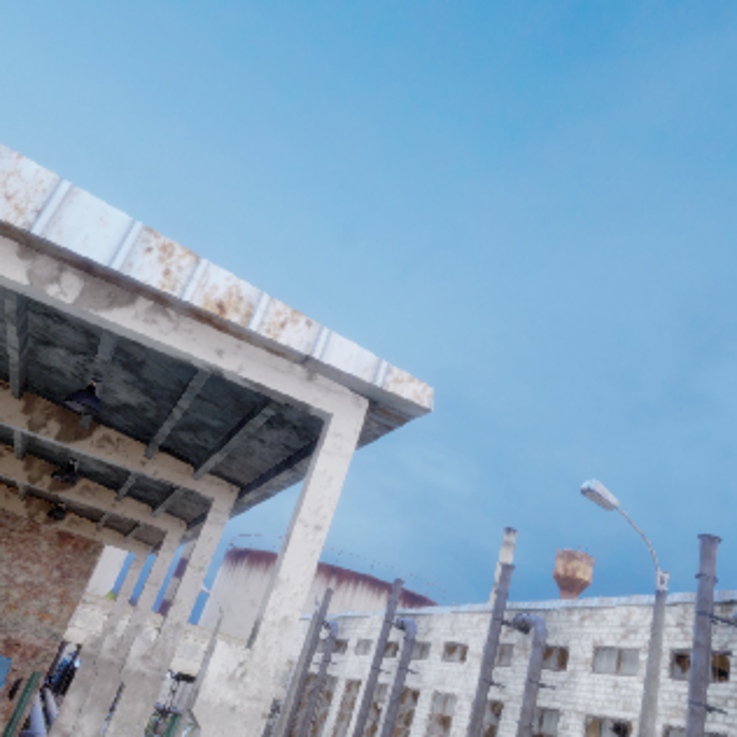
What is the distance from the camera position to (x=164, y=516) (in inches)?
819

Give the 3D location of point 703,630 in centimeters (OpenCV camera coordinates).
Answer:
(1122, 869, 2410)

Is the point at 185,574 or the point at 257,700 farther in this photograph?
the point at 185,574

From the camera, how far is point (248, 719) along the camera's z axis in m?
7.93

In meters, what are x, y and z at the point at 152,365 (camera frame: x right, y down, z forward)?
(-3.06, -0.08, 11.33)

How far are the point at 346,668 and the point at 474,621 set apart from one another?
17.4 metres

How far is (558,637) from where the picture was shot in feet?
109

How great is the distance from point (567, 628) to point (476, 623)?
8.24 meters

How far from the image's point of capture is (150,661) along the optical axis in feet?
46.6

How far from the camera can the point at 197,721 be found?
7.78 m

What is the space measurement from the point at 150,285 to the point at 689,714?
74.8 feet

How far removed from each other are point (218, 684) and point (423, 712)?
37.5 meters

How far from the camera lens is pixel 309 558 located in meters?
8.61

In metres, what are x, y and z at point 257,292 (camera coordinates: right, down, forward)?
(-1.23, -0.90, 8.87)

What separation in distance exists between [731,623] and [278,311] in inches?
890

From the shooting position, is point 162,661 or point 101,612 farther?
point 101,612

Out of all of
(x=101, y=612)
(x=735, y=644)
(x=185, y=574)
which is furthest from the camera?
(x=101, y=612)

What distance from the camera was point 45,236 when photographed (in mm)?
8174

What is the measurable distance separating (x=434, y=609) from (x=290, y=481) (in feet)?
109

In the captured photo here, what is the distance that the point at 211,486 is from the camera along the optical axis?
50.7 feet

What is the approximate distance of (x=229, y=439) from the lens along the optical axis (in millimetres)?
12307

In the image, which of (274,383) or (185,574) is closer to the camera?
(274,383)

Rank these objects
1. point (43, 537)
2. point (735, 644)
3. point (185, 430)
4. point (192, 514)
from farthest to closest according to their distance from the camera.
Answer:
1. point (43, 537)
2. point (735, 644)
3. point (192, 514)
4. point (185, 430)
